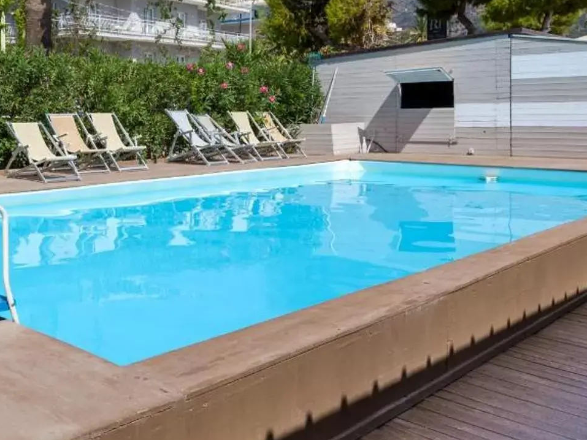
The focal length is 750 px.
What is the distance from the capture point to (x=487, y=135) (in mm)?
15964

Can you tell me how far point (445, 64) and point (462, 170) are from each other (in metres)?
3.43

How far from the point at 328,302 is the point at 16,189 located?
5599 mm

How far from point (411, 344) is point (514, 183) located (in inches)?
390

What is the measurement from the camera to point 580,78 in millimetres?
14864

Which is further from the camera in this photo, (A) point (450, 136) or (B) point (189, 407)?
(A) point (450, 136)

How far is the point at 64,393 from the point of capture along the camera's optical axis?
87.2 inches

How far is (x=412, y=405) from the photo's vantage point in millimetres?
3498

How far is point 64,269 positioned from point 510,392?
3635 mm

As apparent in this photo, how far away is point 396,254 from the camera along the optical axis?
7.41m

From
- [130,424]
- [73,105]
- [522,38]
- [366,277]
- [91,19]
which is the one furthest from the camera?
[91,19]

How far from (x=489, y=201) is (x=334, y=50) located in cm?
1467

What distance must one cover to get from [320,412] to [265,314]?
253cm

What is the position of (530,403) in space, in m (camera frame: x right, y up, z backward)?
(0.96, -0.76, -3.66)

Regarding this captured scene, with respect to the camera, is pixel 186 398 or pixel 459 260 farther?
pixel 459 260

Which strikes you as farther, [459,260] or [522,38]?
[522,38]

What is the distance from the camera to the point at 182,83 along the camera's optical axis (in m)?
13.2

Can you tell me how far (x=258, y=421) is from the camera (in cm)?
254

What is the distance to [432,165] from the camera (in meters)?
13.9

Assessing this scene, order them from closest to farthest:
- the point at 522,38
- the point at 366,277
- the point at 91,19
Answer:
1. the point at 366,277
2. the point at 522,38
3. the point at 91,19

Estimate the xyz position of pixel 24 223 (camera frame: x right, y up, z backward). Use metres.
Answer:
(-2.79, -0.06, -7.48)

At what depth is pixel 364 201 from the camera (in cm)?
1074

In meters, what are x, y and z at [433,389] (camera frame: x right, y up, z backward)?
(0.58, -0.73, -3.69)
